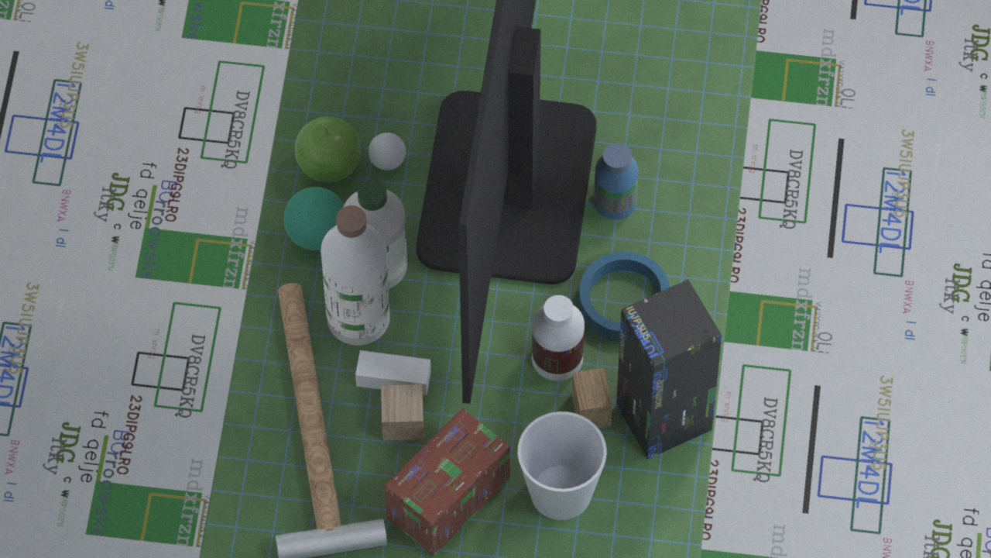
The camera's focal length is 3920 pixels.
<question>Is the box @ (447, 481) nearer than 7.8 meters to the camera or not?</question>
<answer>Yes.</answer>
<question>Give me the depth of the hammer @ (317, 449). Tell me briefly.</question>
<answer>Along the camera's viewing axis, the hammer @ (317, 449) is 3.99 meters out.</answer>
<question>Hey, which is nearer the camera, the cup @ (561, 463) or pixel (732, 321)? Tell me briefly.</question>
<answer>Measured from the camera, the closer of the cup @ (561, 463) and pixel (732, 321) is the cup @ (561, 463).</answer>
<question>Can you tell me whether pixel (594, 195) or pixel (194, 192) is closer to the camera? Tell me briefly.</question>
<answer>Pixel (594, 195) and pixel (194, 192) differ in depth, and the closer of them is pixel (594, 195).</answer>
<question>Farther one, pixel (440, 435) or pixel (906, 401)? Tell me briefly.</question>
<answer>Checking pixel (440, 435) against pixel (906, 401), the farther from the camera turns out to be pixel (906, 401).</answer>
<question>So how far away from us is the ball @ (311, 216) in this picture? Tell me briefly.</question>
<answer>The z-distance from the camera to the ball @ (311, 216) is 4.08 meters.</answer>
